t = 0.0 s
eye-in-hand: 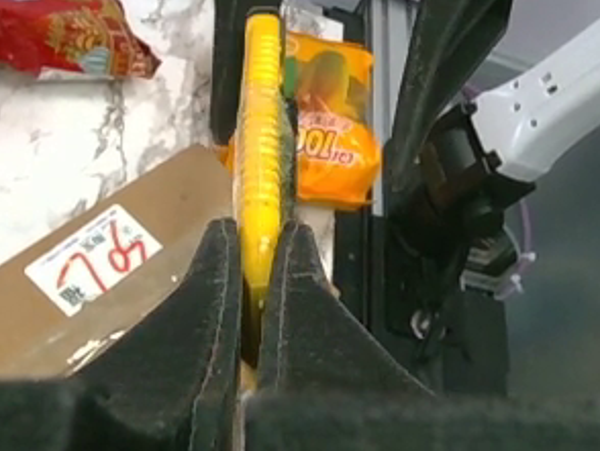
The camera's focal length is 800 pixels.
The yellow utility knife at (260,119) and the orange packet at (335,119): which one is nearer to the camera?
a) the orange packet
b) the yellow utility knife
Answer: b
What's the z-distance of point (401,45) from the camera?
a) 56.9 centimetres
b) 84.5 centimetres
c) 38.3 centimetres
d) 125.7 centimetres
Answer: b
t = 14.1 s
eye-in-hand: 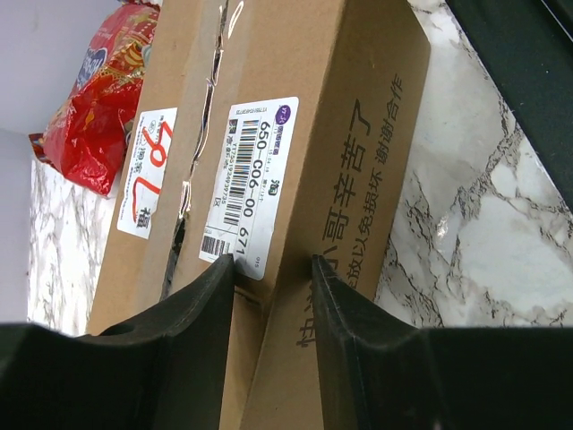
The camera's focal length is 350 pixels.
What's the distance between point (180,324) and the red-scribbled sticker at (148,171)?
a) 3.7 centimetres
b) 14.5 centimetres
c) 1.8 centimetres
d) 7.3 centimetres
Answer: b
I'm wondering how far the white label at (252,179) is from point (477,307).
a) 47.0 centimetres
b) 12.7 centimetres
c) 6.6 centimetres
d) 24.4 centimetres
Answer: b
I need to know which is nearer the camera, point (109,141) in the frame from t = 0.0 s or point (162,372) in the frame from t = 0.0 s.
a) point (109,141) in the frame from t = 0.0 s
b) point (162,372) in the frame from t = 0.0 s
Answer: b
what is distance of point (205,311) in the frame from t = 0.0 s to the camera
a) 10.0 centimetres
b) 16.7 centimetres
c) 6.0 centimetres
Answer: a
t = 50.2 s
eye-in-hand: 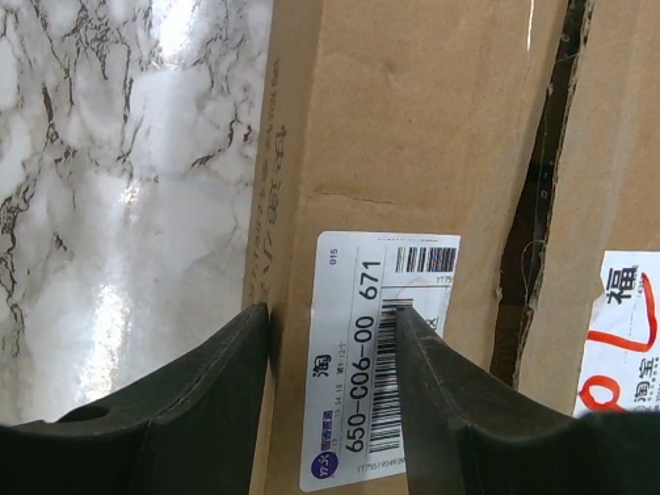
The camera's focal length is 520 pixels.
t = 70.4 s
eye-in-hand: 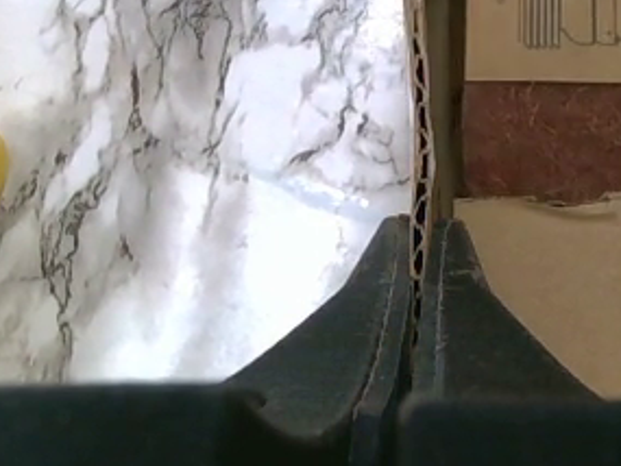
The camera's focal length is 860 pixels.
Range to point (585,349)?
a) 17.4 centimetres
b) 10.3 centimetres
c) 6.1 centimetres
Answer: a
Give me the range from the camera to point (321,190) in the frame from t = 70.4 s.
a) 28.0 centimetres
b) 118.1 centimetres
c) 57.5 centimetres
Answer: a
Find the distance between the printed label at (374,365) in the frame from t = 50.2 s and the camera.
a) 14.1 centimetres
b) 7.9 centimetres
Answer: a
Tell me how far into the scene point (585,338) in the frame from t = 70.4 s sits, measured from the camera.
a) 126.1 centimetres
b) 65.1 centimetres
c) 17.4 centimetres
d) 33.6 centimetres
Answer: c
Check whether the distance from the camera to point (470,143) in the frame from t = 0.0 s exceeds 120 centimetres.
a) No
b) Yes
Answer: a
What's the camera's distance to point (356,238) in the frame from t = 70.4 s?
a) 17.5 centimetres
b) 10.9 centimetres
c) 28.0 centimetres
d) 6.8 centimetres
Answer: c
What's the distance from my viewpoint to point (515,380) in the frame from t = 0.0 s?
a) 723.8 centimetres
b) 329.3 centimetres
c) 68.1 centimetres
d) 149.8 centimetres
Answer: c
